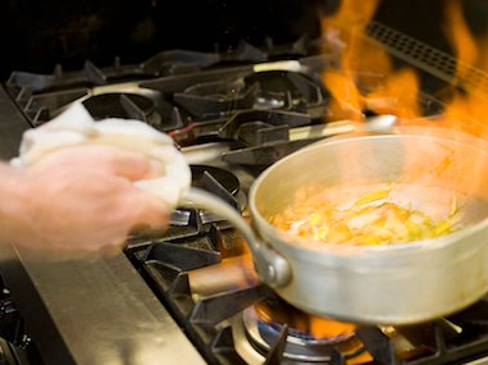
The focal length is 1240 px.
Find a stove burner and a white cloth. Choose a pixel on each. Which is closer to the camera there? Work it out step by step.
Stove burner: pixel (255, 95), depth ≈ 179.5 cm
White cloth: pixel (113, 136), depth ≈ 114.4 cm
Depths: 114.4 < 179.5
Answer: white cloth
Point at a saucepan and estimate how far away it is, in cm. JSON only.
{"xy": [396, 264], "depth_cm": 111.0}
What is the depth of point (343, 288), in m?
1.128
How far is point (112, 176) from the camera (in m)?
1.122
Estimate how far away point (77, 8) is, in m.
1.956
